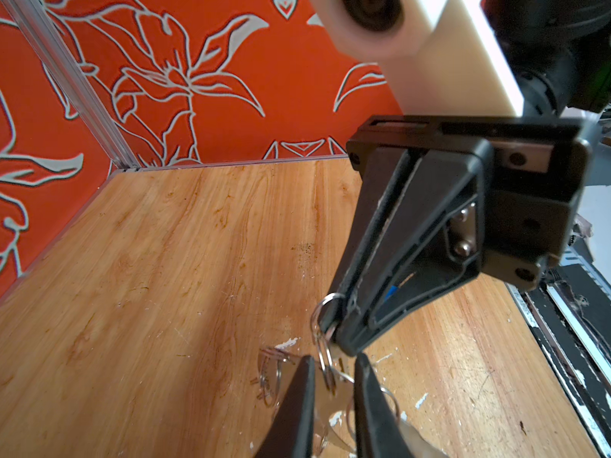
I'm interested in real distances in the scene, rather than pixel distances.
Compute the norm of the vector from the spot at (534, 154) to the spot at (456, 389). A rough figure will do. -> 26 cm
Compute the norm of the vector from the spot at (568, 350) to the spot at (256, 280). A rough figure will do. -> 39 cm
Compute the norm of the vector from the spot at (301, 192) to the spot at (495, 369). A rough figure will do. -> 38 cm
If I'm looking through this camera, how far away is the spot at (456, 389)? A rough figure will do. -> 26 cm
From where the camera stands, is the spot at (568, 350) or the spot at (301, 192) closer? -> The spot at (568, 350)
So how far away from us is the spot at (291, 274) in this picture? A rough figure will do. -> 38 cm
